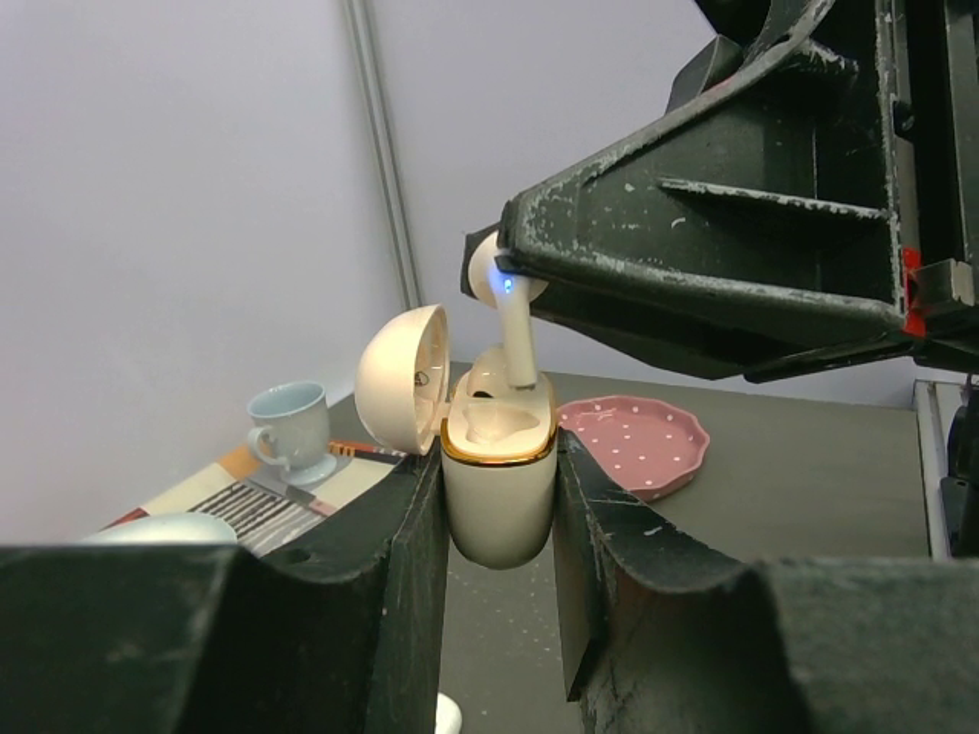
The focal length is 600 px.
How far is the charging case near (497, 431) from where the fingertips are? Report lengths in cm.
The charging case sits 3.6 cm from the gripper's fingertips.
